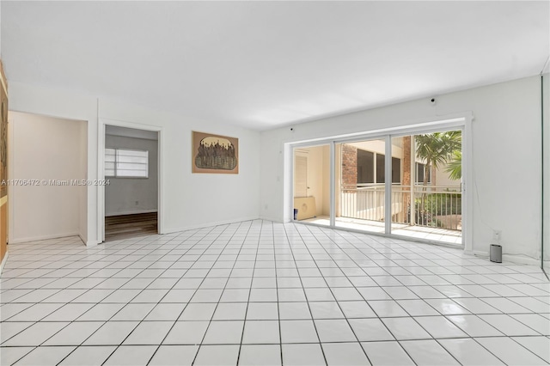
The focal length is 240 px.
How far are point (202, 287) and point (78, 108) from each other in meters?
3.79

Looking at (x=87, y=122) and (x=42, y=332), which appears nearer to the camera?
(x=42, y=332)

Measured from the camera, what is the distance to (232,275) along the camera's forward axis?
9.44ft

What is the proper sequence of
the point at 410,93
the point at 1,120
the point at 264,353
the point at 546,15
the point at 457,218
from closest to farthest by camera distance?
1. the point at 264,353
2. the point at 546,15
3. the point at 1,120
4. the point at 410,93
5. the point at 457,218

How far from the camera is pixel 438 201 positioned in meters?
5.18

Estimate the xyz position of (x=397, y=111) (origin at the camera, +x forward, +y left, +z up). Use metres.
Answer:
(4.48, -2.27, 1.33)

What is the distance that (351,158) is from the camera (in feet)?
22.2

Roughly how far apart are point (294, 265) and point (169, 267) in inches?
63.9

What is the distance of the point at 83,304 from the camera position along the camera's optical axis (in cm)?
218

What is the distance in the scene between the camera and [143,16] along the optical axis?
2141 millimetres

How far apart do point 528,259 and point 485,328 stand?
237 centimetres

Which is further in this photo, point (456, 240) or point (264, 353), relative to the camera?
point (456, 240)

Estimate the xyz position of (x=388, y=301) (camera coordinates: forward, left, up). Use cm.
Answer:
(225, -105, -110)

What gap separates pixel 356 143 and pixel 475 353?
474 centimetres

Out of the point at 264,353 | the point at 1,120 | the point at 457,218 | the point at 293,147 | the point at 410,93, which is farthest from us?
the point at 293,147

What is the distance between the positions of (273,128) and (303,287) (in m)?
4.92

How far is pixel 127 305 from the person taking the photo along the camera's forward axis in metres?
2.18

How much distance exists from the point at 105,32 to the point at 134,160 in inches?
266

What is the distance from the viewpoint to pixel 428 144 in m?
4.87

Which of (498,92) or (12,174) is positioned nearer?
(498,92)

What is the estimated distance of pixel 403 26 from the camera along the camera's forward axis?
226cm

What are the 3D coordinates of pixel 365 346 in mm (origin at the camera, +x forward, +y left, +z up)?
(1650, -618, -1115)

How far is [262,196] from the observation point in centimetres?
709
